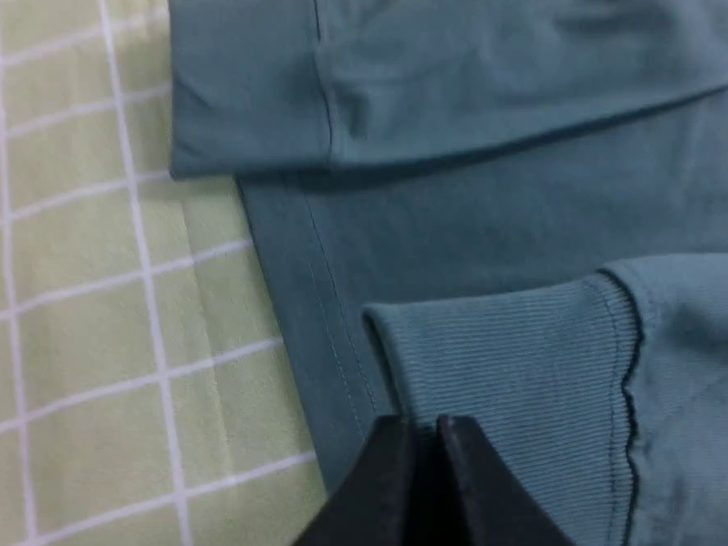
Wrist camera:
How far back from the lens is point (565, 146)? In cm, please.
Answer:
Measured from the camera, point (565, 146) is 25 cm away.
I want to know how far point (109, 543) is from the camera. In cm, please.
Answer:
Seen from the camera, point (109, 543) lies at a depth of 22 cm.
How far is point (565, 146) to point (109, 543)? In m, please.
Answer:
The 3D distance between point (565, 146) and point (109, 543) comes to 0.19 m.
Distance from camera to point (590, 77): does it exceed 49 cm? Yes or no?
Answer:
no
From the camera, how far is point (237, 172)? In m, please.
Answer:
Point (237, 172) lies at roughly 0.27 m from the camera.
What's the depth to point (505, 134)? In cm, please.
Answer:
The depth of point (505, 134) is 26 cm.
